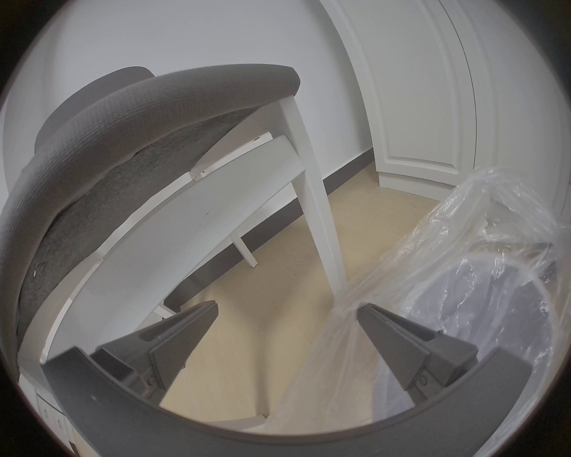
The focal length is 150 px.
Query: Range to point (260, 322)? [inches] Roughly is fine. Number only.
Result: 16
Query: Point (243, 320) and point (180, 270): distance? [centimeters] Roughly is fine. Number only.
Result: 43
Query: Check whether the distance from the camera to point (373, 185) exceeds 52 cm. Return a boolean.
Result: true
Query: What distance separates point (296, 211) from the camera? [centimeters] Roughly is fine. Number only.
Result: 72
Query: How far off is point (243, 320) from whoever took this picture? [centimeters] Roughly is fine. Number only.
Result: 42
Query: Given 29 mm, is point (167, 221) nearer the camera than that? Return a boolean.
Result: false
